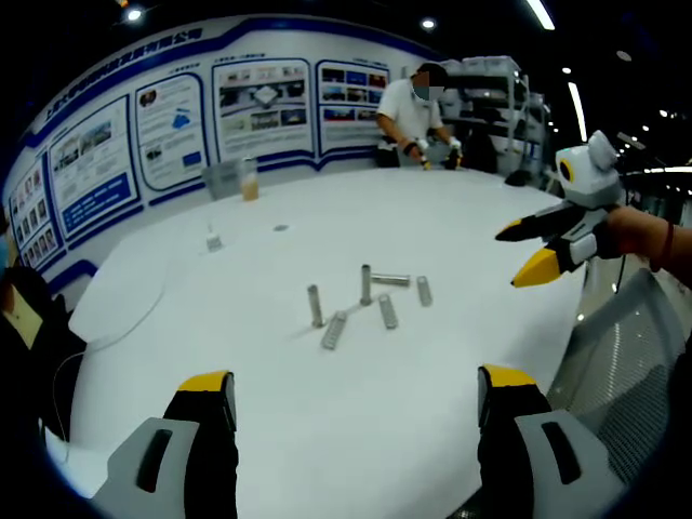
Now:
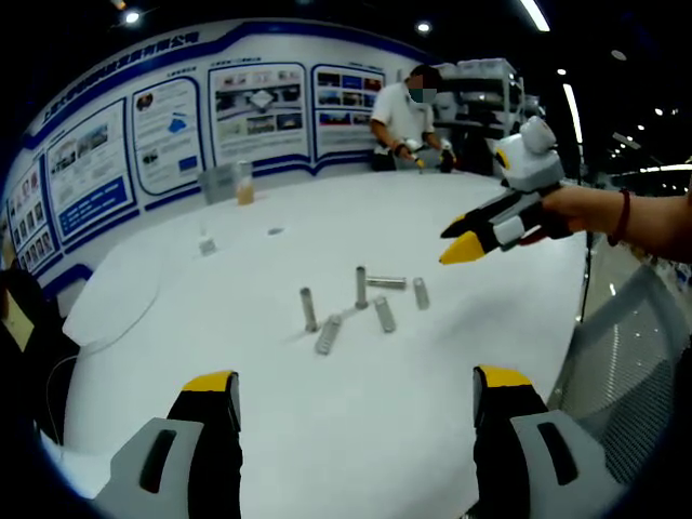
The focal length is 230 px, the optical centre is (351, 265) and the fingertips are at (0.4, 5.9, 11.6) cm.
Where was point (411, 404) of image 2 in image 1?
[413, 399]
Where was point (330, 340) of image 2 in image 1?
[336, 336]
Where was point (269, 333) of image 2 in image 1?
[276, 329]
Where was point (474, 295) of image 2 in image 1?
[476, 293]
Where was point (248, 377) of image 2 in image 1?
[250, 375]
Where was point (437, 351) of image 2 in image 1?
[439, 348]
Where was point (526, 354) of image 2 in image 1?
[525, 351]
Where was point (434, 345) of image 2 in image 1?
[436, 341]
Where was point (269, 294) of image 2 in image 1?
[276, 291]
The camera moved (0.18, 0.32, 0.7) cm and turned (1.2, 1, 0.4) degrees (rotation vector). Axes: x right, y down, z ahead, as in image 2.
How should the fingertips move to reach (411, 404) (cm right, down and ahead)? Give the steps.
In image 1: (413, 399)
Lens distortion: too large to triangulate
Depth by eye ≈ 17.8 cm
Right of the camera ≈ 5.5 cm
Down from the camera ≈ 12.8 cm
Offset = (right, down, depth) - fingertips = (5.5, 12.8, 17.8) - (0.4, 5.9, 11.6) = (5.1, 6.9, 6.2) cm
Between the fingers? no
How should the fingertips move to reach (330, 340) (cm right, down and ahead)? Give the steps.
In image 1: (336, 336)
Lens distortion: small
Corrected for the turn = (336, 336) rotated by (-1.2, -1, -0.4) degrees = (332, 342)
Shift in x = 332 - 330 = 2 px, too small to triangulate
Depth by eye ≈ 25.0 cm
Right of the camera ≈ -2.4 cm
Down from the camera ≈ 8.6 cm
Offset = (right, down, depth) - fingertips = (-2.4, 8.6, 25.0) - (0.4, 5.9, 11.6) = (-2.8, 2.7, 13.4) cm
Between the fingers? no
